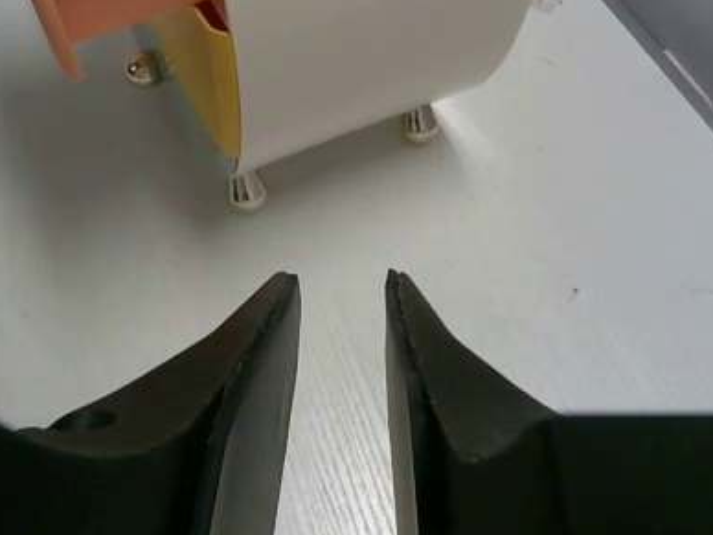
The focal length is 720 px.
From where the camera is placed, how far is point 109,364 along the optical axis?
39.5 centimetres

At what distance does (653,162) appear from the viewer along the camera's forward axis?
19.33 inches

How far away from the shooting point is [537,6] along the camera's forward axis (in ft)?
1.858

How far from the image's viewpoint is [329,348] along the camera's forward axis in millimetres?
408

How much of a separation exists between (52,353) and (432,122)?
0.271 m

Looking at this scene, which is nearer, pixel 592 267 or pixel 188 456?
pixel 188 456

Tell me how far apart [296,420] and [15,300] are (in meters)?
0.173

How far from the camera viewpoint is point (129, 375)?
0.393 meters

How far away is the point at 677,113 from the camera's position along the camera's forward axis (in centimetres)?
51.7

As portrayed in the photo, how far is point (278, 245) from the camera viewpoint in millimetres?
439

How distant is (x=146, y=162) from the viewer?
462 millimetres

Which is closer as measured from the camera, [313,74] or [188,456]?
[188,456]

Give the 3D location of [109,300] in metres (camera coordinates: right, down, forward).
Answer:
(-0.140, 0.018, 0.413)

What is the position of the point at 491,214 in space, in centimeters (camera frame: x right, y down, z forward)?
(8.7, -3.5, 46.1)

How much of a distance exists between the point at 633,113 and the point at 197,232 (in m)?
0.321

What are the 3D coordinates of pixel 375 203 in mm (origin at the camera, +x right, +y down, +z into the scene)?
(13, -42, 459)

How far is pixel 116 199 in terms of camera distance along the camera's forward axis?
1.467 feet

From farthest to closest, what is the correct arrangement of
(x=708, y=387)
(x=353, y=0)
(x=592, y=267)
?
(x=592, y=267) → (x=708, y=387) → (x=353, y=0)

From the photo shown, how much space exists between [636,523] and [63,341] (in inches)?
16.04

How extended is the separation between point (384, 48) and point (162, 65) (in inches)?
6.11

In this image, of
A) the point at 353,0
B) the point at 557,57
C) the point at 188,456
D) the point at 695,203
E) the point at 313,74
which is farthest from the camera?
the point at 557,57

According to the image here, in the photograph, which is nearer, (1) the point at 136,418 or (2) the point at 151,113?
(1) the point at 136,418

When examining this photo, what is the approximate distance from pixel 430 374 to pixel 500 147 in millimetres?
417
